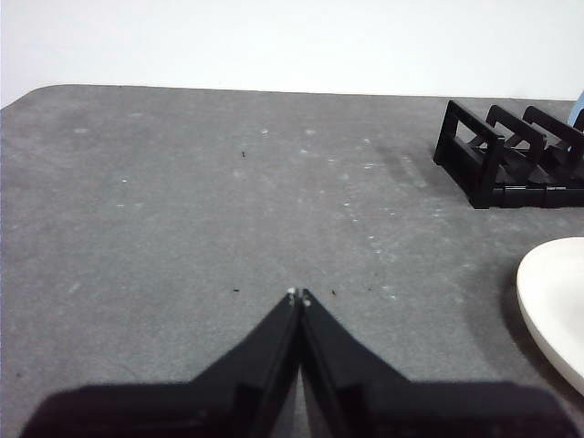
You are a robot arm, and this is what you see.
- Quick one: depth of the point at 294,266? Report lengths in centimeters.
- 33.6 cm
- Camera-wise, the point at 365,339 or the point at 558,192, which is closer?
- The point at 365,339
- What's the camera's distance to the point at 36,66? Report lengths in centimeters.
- 69.1 cm
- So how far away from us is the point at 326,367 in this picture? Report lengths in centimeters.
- 8.4 cm
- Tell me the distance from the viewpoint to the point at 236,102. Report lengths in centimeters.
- 68.8 cm
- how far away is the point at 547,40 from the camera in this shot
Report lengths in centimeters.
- 75.2 cm
